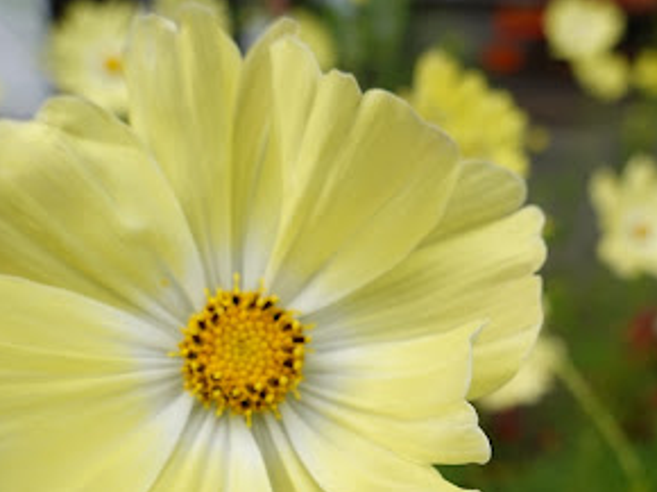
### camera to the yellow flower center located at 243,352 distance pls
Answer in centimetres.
13.1

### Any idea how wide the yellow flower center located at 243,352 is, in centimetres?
1.5

